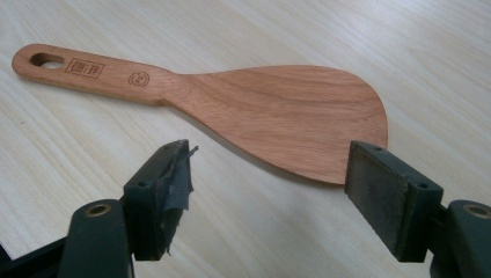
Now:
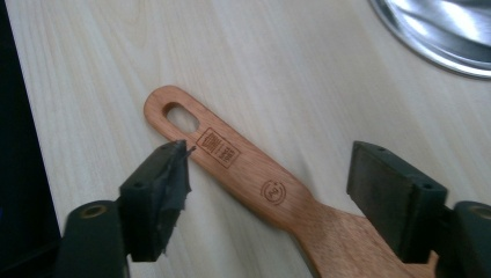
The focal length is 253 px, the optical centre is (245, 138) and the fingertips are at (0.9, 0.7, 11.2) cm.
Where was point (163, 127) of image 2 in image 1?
[33, 71]
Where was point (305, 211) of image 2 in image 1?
[168, 82]
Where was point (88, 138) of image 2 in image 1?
out of view
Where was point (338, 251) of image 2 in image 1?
[206, 99]
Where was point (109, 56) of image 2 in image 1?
out of view
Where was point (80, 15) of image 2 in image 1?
out of view
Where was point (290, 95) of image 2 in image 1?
[137, 25]
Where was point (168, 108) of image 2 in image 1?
[36, 60]
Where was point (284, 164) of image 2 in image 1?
[140, 61]
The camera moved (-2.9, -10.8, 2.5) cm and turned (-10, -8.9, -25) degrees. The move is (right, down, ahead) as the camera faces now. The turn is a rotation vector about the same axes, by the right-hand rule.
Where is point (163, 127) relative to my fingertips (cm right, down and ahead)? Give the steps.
In image 1: (33, 71)
Lens distortion: small
With the camera's turn undone = (33, 71) rotated by (10, 8.9, 25) degrees = (131, -45)
Shift in y = -45 - 127 = -172 px
Pixels from centre = -45 - 138 = -183 px
Depth = (focal length · move down - pixels from centre · move ahead) / shift = (253 · (-10.8) - (-183) · 2.5) / (-172) = (-2732.4 - (-457.5)) / (-172) = -2274.9 / (-172) = 13.2 cm
Right of the camera = (x - centre x) · depth / focal length = (163 - 245) · 13.2 / 253 = -4.3 cm
Down from the camera = (y - centre y) · depth / focal length = (127 - 138) · 13.2 / 253 = -0.6 cm
From the fingertips = (right, down, depth) - fingertips = (-4.3, -0.6, 13.2) - (0.9, 0.7, 11.2) = (-5.2, -1.3, 2.0) cm
Between the fingers? no
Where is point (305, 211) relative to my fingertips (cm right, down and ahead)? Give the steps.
In image 1: (168, 82)
Lens distortion: small
With the camera's turn undone = (168, 82) rotated by (10, 8.9, 25) degrees = (246, 16)
Shift in y = 16 - 211 = -195 px
Pixels from centre = 16 - 138 = -122 px
Depth = (focal length · move down - pixels from centre · move ahead) / shift = (253 · (-10.8) - (-122) · 2.5) / (-195) = (-2732.4 - (-305)) / (-195) = -2427.4 / (-195) = 12.4 cm
Right of the camera = (x - centre x) · depth / focal length = (305 - 245) · 12.4 / 253 = 2.9 cm
Down from the camera = (y - centre y) · depth / focal length = (211 - 138) · 12.4 / 253 = 3.6 cm
From the fingertips = (right, down, depth) - fingertips = (2.9, 3.6, 12.4) - (0.9, 0.7, 11.2) = (2.0, 2.9, 1.2) cm
Between the fingers? no
